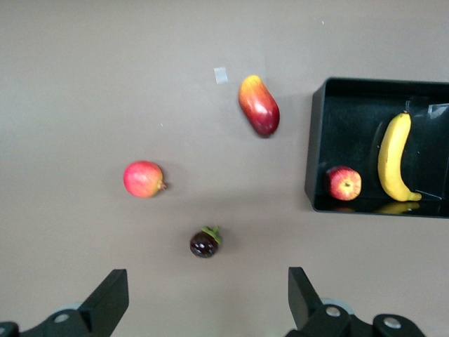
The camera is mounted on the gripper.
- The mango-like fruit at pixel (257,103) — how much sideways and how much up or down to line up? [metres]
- Right 0.069 metres and up 0.160 metres.
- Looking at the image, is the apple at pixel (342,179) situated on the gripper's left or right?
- Right.
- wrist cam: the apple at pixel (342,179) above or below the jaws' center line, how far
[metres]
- Up 0.016 metres.
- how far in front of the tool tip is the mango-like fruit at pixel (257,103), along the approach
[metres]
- About 0.370 metres.
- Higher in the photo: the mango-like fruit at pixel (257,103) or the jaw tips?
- The mango-like fruit at pixel (257,103).
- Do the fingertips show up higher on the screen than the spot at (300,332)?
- Yes.
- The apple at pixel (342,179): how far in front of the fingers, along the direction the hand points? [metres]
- About 0.362 metres.
